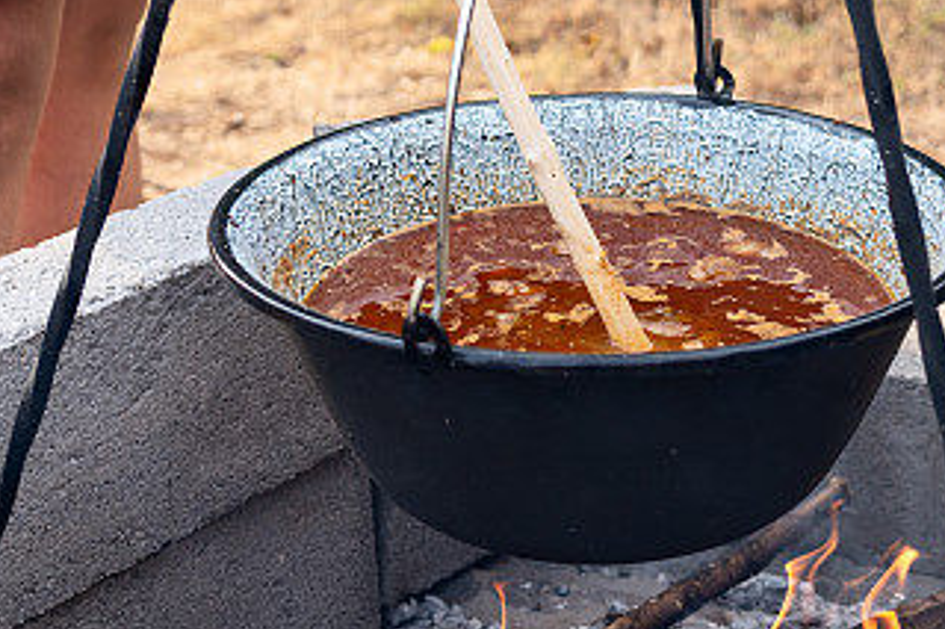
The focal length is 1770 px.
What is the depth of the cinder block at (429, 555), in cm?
251.8
